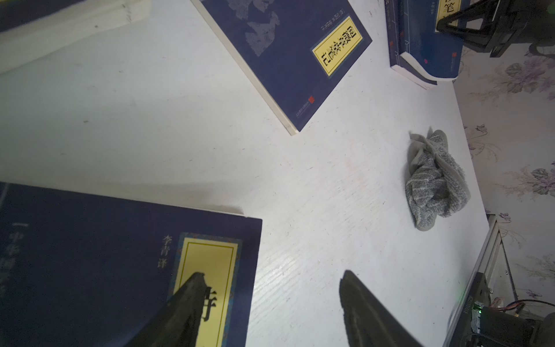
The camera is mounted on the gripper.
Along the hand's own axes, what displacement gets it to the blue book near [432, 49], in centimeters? 28 cm right, 11 cm up, 33 cm forward
